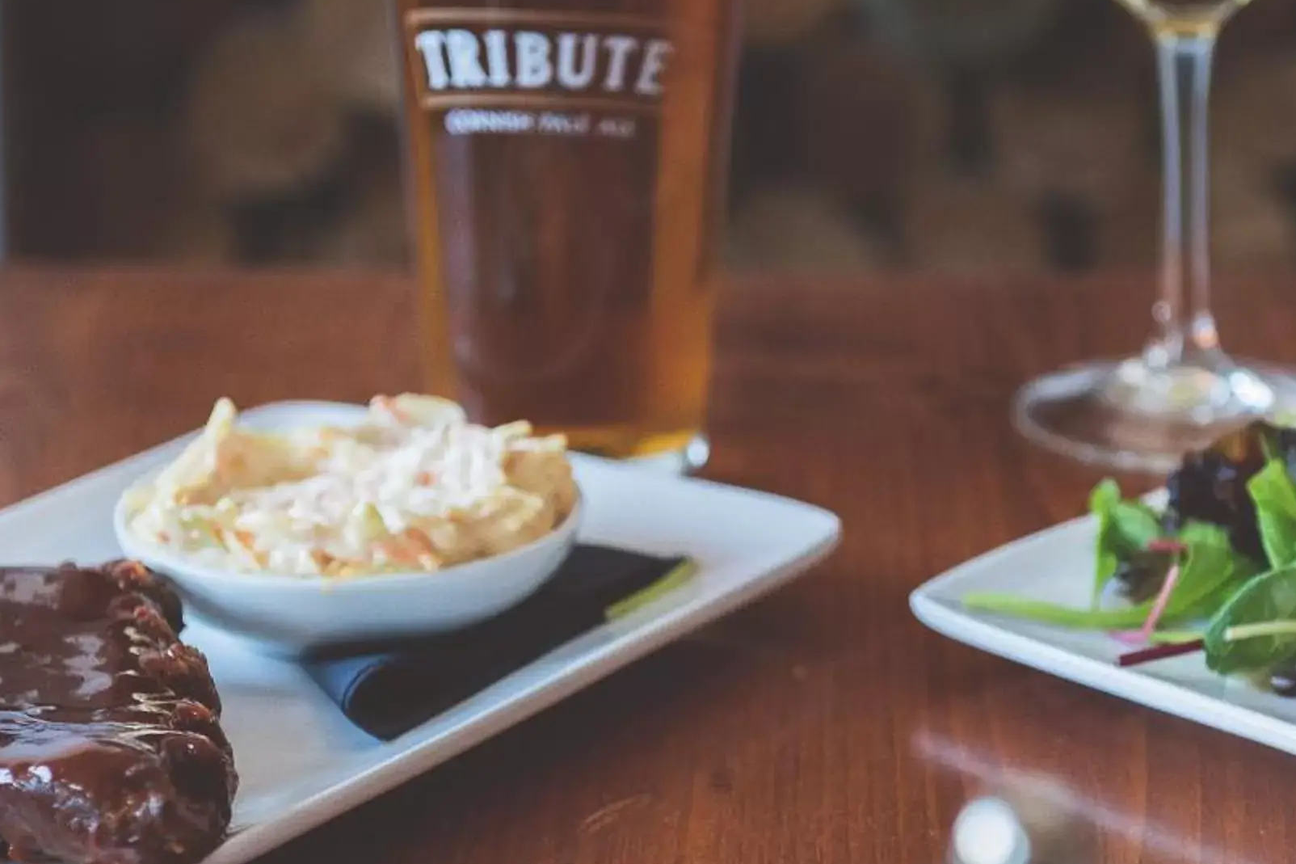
Find the real distance, not the image one, between the white bowl of coleslaw at x=356, y=520 and the wine glass stem at x=1183, y=203. Reply in plain English.
It comes to 28.9 centimeters.
Depth-wise, which is further back, the white bowl of coleslaw or the wine glass stem? Reply in plain English.
The wine glass stem is farther.
I want to know how far the spot at x=650, y=840 is from the camera. Reply in plain English.
Its depth is about 73.5 centimeters.
Report the depth value at the spot at x=1143, y=819. Reply in plain English.
74.6 centimeters.
Tell me the distance from the viewpoint to the spot at x=551, y=355. Reply in plain English.
Roughly 93.7 centimeters from the viewpoint.
